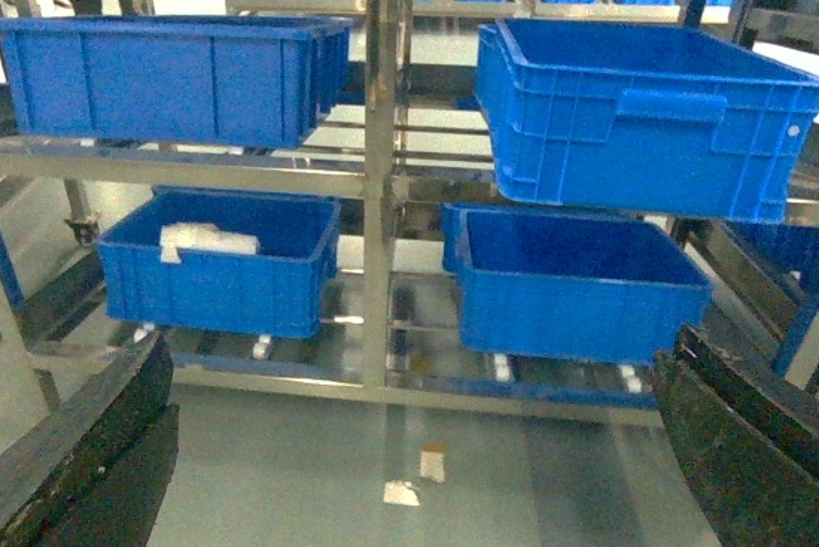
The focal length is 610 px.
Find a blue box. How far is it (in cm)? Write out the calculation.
Position in the image: (602, 297)
Opposite edges: (458, 276), (710, 297)
Span in pixels = sqrt((710 - 458)^2 + (297 - 276)^2) = 253 px
True span: about 42.2 cm
Distance from the camera = focal length * true span / span in pixels = 610 * 42.2 / 253 = 101.7 cm
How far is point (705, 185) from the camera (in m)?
0.672
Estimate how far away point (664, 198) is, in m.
0.685
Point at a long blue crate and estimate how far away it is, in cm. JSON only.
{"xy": [615, 115], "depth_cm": 64.4}
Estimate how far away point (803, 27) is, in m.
1.118
